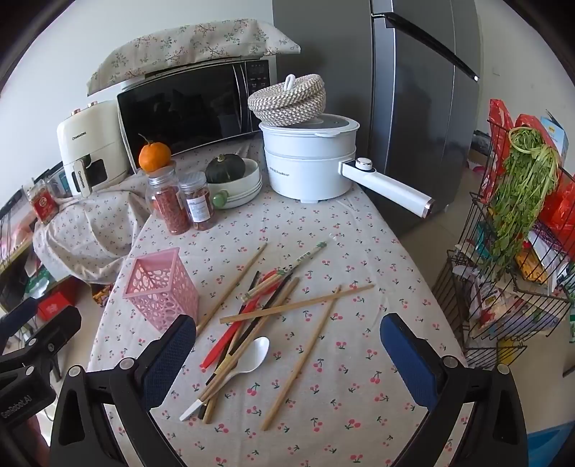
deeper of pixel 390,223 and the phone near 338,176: not visible
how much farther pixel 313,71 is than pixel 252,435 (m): 0.381
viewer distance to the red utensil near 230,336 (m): 0.278
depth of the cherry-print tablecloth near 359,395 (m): 0.214
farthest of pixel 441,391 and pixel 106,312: pixel 106,312
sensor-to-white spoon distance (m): 0.256
